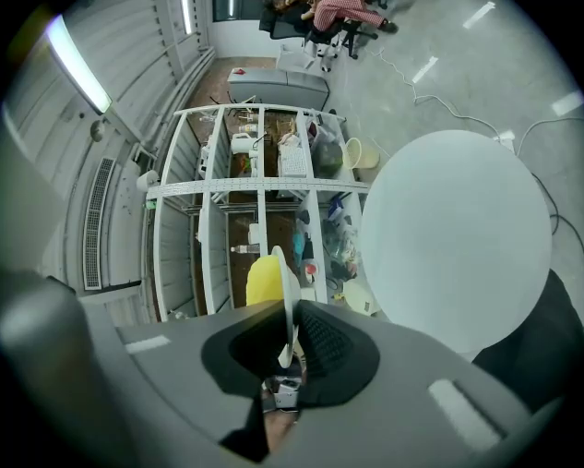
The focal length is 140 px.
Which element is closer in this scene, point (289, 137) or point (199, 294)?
point (289, 137)

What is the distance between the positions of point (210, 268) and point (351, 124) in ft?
6.52

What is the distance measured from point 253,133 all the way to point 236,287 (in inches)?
65.79

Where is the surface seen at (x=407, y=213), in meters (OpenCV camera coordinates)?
(0.286, -0.050, 0.285)

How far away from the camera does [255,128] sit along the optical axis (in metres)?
1.19

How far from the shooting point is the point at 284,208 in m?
1.64

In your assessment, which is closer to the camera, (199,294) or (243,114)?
(243,114)

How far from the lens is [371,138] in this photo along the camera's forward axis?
3.403 feet

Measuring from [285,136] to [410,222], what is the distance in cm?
137.2

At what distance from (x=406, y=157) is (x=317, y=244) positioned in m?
0.86

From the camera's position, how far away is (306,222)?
46.97 inches

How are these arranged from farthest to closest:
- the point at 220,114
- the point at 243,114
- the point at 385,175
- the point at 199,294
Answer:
the point at 199,294, the point at 243,114, the point at 220,114, the point at 385,175

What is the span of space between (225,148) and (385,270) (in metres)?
1.90

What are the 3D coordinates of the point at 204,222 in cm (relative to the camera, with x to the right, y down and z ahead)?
(-63.3, -8.6, 91.3)

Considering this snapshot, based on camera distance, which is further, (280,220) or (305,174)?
(280,220)

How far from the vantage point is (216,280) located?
1080 millimetres

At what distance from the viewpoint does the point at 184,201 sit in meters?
1.30

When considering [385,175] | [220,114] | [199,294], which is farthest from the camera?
[199,294]

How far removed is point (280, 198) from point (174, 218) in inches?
46.00

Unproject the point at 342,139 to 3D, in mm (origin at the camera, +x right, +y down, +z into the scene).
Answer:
(531, -993, 1252)

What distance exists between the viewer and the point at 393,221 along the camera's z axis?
328 mm

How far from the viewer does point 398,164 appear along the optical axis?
0.929ft

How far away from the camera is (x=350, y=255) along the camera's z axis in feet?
3.91
